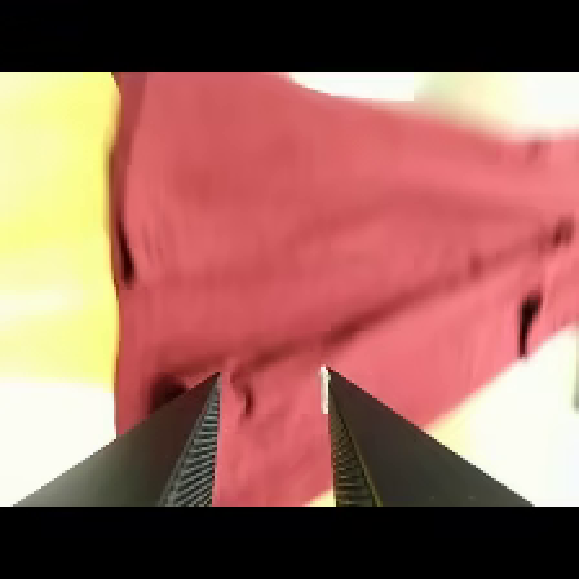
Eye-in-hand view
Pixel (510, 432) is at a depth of 70.7 centimeters.
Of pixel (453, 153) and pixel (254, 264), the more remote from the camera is pixel (453, 153).
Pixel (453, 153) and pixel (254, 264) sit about 20.9 centimeters from each other.
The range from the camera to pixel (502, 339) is 61.3 centimeters.
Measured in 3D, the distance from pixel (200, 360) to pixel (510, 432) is 50.7 centimeters.
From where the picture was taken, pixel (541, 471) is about 82.6 centimeters away.
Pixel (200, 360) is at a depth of 32.4 centimeters.
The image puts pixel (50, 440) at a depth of 27.1 centimeters.
